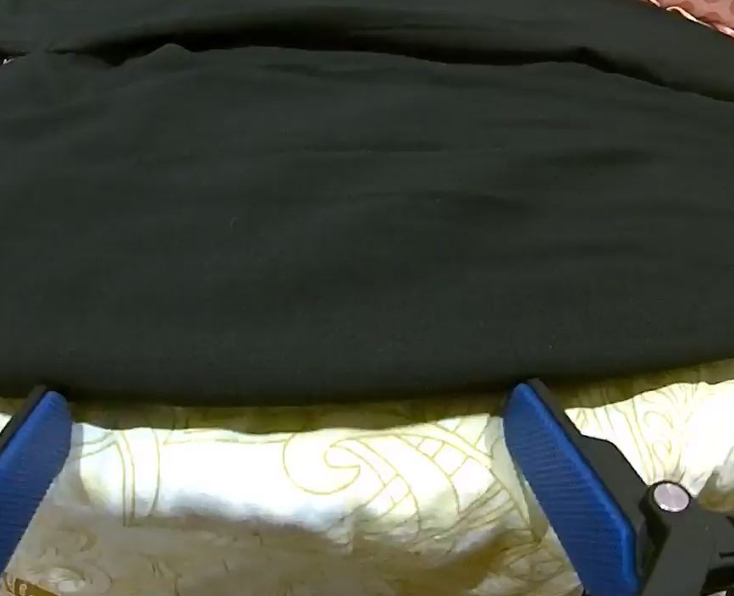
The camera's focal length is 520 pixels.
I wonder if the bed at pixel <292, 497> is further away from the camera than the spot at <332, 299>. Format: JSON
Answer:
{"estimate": false}
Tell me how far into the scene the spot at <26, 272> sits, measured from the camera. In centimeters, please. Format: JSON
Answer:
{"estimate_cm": 12}
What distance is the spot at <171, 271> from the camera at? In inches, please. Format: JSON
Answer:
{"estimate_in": 5}
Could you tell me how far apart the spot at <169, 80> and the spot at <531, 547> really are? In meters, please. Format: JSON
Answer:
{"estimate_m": 0.21}
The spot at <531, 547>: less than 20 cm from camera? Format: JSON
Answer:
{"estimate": true}
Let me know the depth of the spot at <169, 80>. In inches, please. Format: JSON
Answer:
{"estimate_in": 8}
